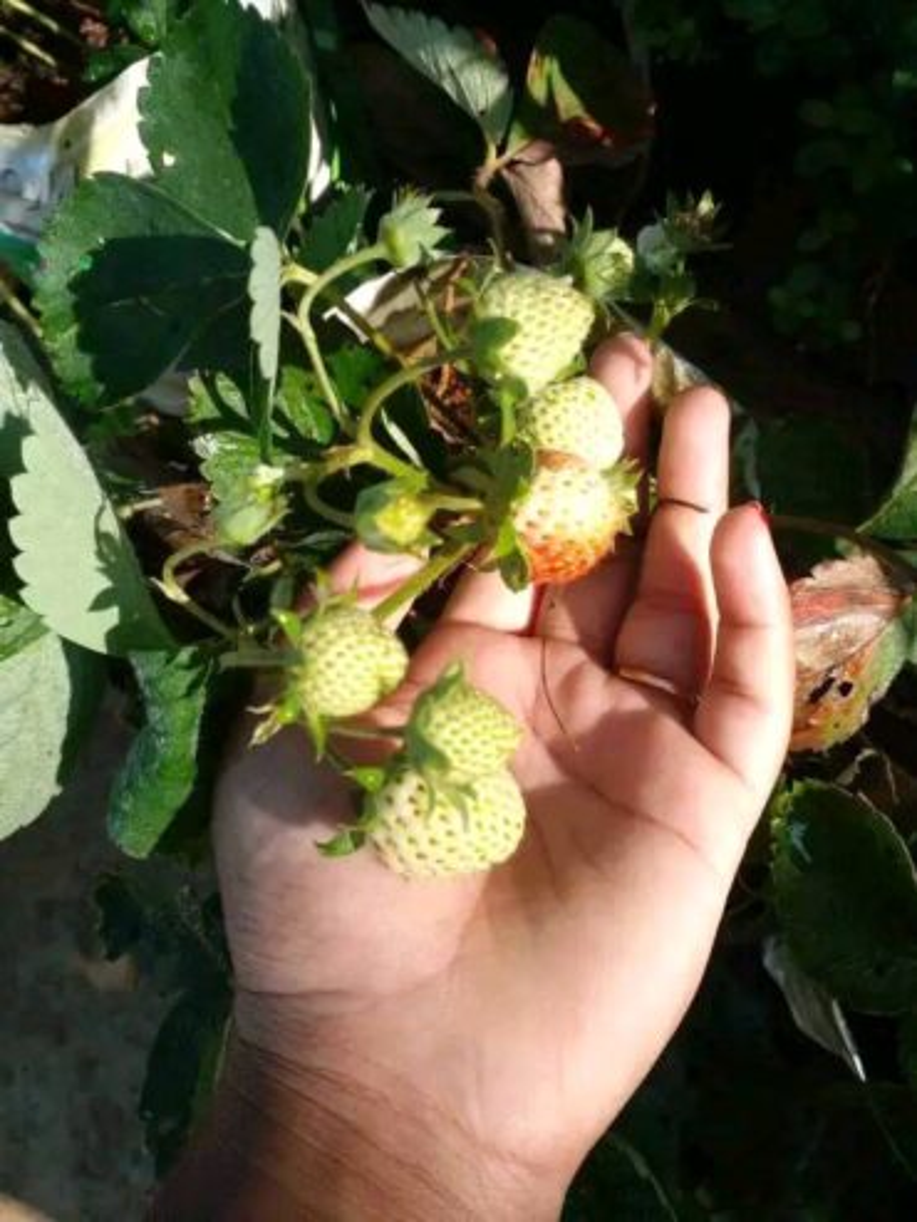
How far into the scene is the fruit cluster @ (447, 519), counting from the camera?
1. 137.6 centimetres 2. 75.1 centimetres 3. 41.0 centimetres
3
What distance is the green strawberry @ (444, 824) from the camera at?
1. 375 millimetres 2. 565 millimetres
1
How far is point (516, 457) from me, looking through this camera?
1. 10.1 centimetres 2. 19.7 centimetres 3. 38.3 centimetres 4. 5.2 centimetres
3
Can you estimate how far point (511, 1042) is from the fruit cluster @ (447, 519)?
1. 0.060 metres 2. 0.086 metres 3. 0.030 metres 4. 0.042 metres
2
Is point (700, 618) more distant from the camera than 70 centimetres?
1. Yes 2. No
2
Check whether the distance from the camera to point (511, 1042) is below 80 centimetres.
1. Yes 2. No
1
